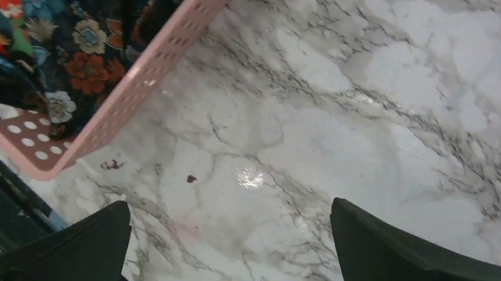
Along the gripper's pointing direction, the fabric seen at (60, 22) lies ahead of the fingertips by 13.8 cm.
